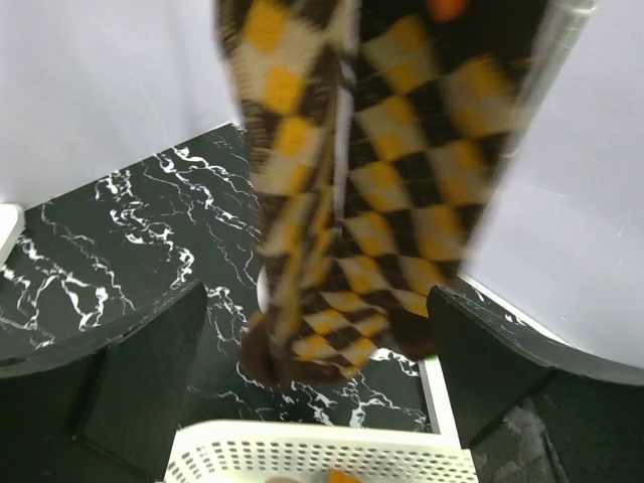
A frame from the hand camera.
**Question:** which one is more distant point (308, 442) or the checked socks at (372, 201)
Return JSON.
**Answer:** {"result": "point (308, 442)"}

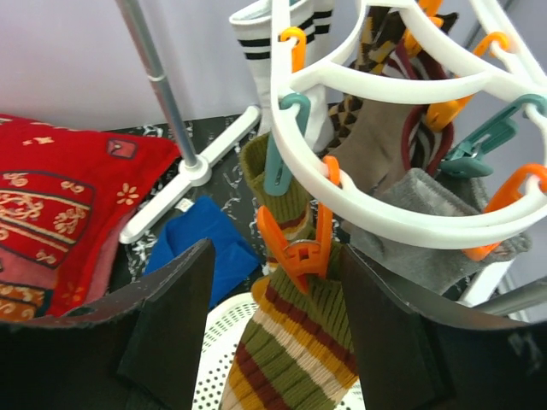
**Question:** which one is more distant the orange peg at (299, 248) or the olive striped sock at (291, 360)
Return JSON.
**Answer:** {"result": "olive striped sock"}

